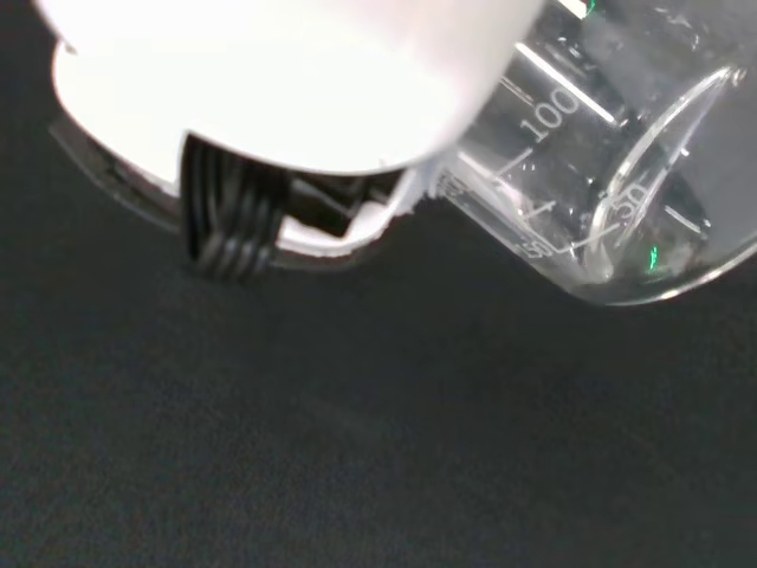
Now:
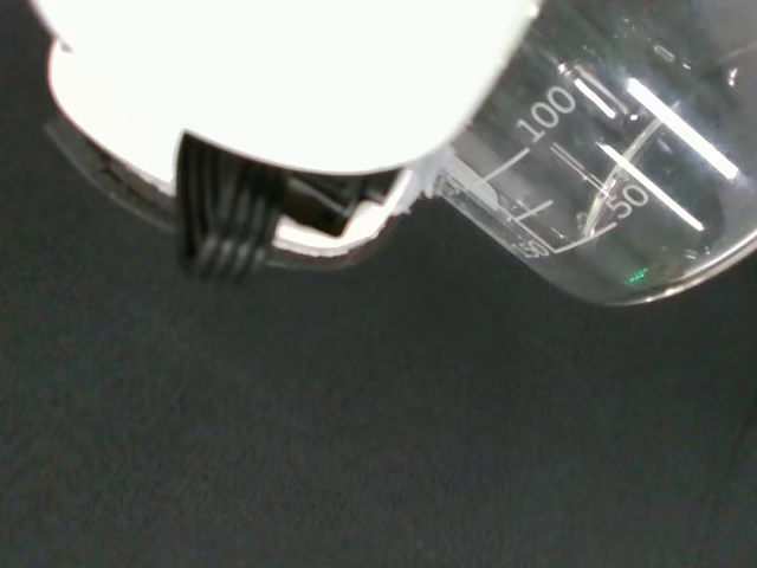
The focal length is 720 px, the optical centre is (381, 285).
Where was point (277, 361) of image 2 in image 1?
[316, 434]
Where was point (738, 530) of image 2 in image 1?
out of view
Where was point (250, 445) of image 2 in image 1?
[285, 528]
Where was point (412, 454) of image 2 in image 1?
[468, 551]
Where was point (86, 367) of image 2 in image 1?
[124, 433]
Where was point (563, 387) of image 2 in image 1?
[652, 479]
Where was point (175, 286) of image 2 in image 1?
[215, 352]
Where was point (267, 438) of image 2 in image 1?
[304, 521]
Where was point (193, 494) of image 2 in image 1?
out of view
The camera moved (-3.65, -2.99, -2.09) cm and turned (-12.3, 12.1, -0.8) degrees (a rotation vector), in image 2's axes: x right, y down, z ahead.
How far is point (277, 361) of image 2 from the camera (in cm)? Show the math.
In image 1: (316, 434)
Lens distortion: small
Corrected for the turn = (316, 434) rotated by (12.3, -12.1, 0.8) degrees = (159, 278)
Shift in x = 159 - 277 = -118 px
Pixels from centre = 159 - 381 = -222 px
Depth = (focal length · move right - pixels from centre · move ahead) / shift = (720 · (-3.65) - (-222) · (-2.09)) / (-118) = (-2628 - 463.98) / (-118) = -3091.98 / (-118) = 26.2 cm
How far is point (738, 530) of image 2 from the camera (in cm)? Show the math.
In image 1: out of view, so can't triangulate
Estimated depth ≈ 31.8 cm
